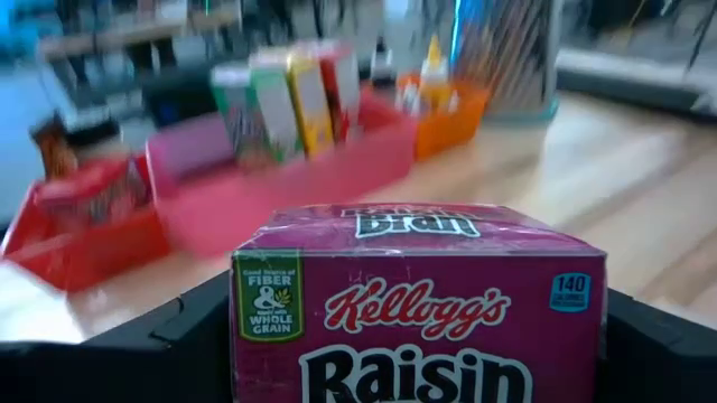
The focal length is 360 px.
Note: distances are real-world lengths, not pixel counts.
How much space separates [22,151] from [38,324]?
11.516 feet

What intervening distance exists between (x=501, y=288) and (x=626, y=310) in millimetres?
30

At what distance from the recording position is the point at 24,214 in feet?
1.041

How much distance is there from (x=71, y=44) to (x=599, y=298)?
363.3cm

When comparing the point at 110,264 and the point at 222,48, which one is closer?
the point at 110,264

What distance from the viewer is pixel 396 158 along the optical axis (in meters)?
0.377

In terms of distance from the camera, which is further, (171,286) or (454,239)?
(171,286)

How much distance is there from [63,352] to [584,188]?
394 mm

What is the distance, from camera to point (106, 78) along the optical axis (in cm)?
283.2

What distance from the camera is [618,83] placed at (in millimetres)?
514

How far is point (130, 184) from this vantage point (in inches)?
13.18

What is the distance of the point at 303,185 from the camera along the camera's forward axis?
13.10 inches

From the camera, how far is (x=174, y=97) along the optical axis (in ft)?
8.902

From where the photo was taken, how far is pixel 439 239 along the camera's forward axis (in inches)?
2.76

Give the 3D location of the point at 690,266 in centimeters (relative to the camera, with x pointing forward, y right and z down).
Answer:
(25.5, 23.3, 4.4)

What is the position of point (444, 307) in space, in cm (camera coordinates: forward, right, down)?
(6.2, 1.4, 1.7)

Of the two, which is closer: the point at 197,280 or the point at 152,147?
the point at 197,280

